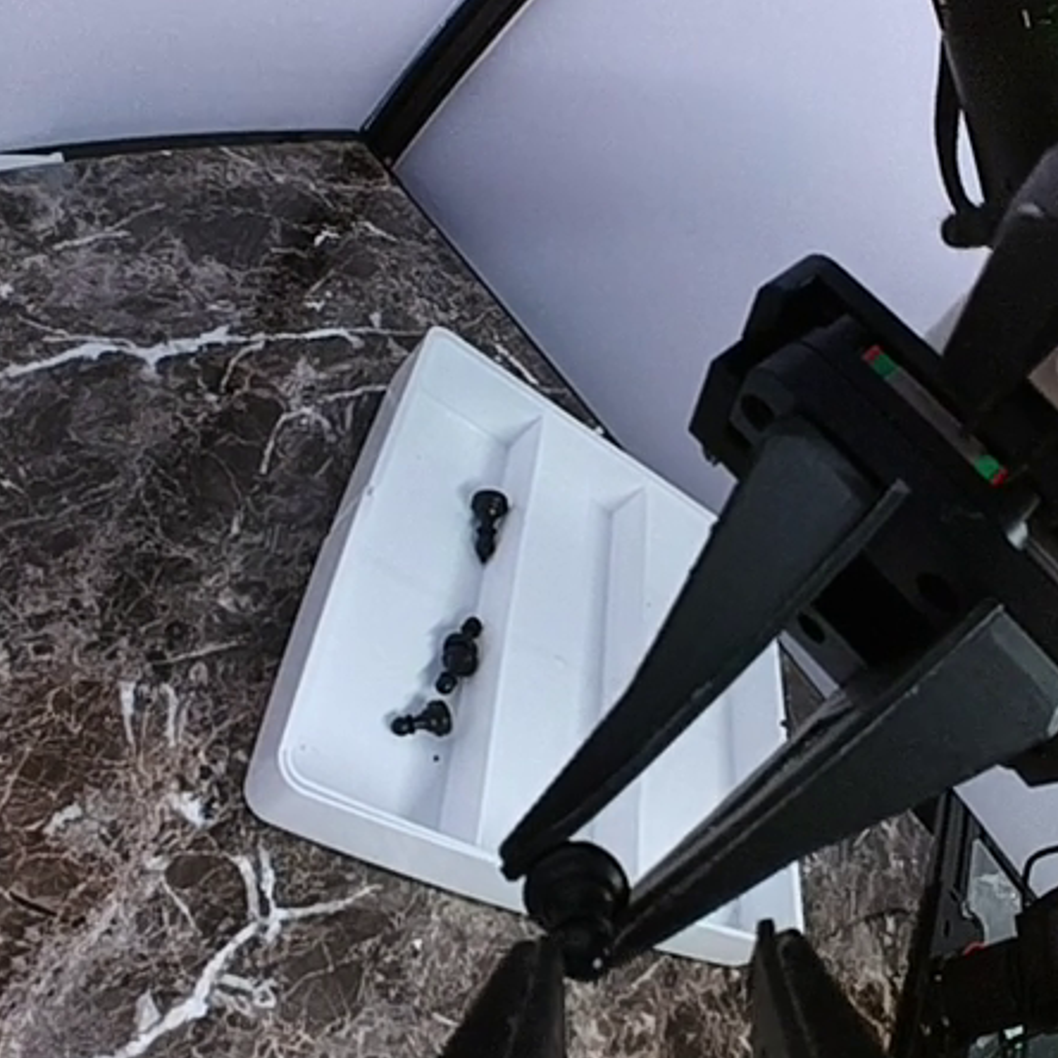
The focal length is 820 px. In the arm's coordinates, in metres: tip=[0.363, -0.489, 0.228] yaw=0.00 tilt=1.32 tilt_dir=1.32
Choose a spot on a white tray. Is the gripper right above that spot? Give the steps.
White tray: at (599, 549)
Going straight down, the gripper lands at: (212, 1056)
Offset right in the picture ~ 0.138 m
Offset up in the picture ~ 0.309 m
Picture right, in the arm's axes = (cos(yaw), sin(yaw)) = (cos(0.00), sin(0.00)) = (1.000, 0.000)
Picture up, in the arm's axes = (-sin(yaw), cos(yaw)) = (0.000, 1.000)
Move = offset right * picture right + offset up * picture up = 0.138 * (1.000, 0.000) + 0.309 * (0.000, 1.000) = (0.138, 0.309) m
New position = tip + move = (0.363, -0.489) + (0.138, 0.309) = (0.501, -0.180) m
Length of the move = sqrt(0.138**2 + 0.309**2) = 0.338 m
Lined up (within 0.02 m)? 0.338 >= 0.02, so no
